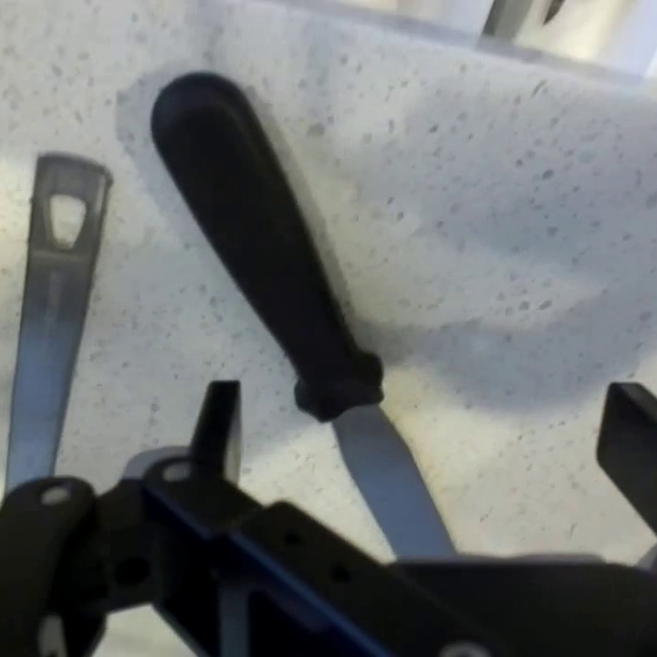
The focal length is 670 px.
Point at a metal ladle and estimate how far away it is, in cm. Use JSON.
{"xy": [53, 320], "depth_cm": 23.0}
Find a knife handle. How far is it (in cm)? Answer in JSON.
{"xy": [258, 229], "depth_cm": 20.1}
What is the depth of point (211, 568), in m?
0.097
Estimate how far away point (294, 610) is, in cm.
8.3
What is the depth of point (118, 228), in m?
0.213
